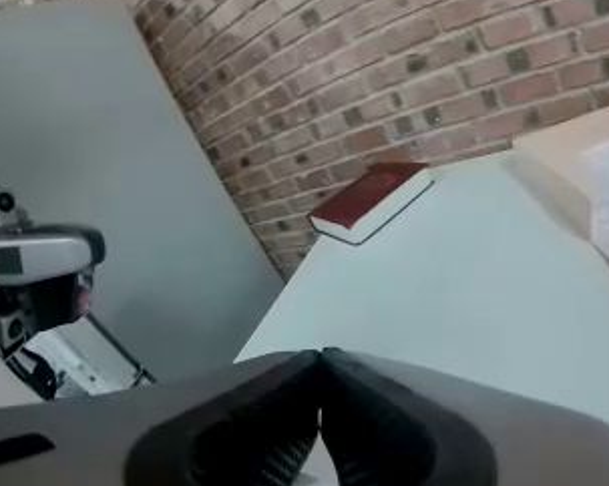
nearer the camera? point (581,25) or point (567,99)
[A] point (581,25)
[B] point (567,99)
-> A
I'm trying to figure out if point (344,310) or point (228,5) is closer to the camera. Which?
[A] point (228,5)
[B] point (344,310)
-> B
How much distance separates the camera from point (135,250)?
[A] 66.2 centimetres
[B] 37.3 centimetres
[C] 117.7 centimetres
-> A
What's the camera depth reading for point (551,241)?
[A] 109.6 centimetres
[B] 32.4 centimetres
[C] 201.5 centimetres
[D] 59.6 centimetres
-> B
